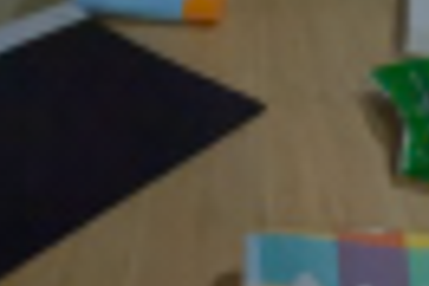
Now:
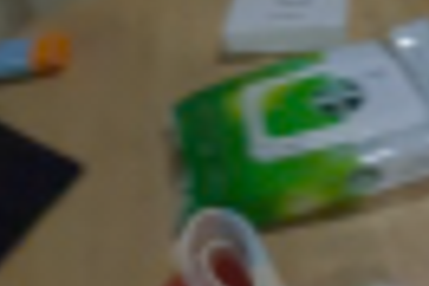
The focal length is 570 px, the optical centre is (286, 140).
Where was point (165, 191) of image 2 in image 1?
[370, 142]
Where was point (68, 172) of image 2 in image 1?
[245, 109]
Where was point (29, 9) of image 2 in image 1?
hidden
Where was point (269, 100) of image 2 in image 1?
out of view
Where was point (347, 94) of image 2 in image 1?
out of view
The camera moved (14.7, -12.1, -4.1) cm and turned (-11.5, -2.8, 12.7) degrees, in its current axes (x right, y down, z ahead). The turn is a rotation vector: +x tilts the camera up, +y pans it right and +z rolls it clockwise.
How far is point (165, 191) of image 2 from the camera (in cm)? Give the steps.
In image 1: (370, 142)
Lens distortion: small
With the camera's turn undone = (370, 142) rotated by (11.5, 2.8, -12.7) degrees = (386, 4)
Parallax in x = 386 − 165 = 221 px
Pixels from centre = 386 − 286 = 100 px
Depth = (focal length × move right − pixels from centre × move ahead) / parallax = (570 × 14.7 − 100 × (-4.1)) / 221 = (8379 − (-410)) / 221 = 8789 / 221 = 39.8 cm
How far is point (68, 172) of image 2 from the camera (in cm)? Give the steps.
In image 1: (245, 109)
Lens distortion: too large to triangulate
Depth by eye ≈ 42.4 cm
